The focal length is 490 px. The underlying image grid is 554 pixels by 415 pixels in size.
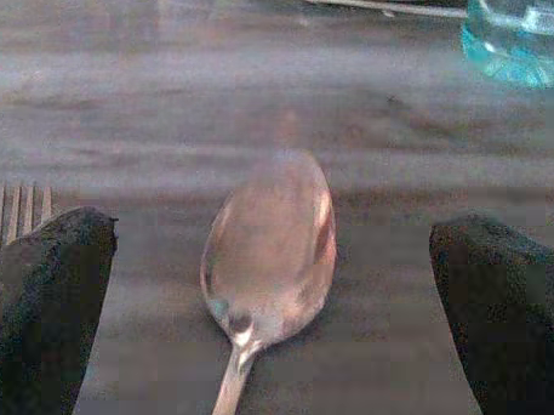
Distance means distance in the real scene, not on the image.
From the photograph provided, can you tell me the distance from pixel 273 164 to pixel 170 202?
4.6 centimetres

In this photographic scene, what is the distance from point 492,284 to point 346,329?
0.241 feet

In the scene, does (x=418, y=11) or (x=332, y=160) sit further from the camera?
(x=418, y=11)

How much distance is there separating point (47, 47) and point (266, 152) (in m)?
0.170

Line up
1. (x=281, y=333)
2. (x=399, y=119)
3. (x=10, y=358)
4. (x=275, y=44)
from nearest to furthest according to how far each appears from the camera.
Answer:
(x=10, y=358), (x=281, y=333), (x=399, y=119), (x=275, y=44)

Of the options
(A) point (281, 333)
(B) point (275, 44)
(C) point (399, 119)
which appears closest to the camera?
(A) point (281, 333)

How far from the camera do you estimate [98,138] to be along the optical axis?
217 mm

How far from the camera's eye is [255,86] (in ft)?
0.832

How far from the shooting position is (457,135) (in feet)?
0.740

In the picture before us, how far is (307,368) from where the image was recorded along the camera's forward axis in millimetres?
140

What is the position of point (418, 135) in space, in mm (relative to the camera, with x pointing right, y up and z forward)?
(63, 32, 225)

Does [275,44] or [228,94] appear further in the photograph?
[275,44]

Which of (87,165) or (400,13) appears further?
(400,13)

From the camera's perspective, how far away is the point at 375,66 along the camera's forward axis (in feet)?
0.891

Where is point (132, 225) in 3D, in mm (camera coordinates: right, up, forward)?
(-54, -6, 178)

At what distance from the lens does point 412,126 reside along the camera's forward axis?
0.753 feet

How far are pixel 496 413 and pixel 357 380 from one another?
61 millimetres

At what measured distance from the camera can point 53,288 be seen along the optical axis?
71mm

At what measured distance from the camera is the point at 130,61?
0.895 feet

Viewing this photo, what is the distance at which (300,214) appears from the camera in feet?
0.573

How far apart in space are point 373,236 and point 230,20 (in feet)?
0.663

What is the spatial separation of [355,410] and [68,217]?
89 millimetres

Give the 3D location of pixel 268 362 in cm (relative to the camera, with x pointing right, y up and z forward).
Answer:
(-0.3, -4.4, 14.1)
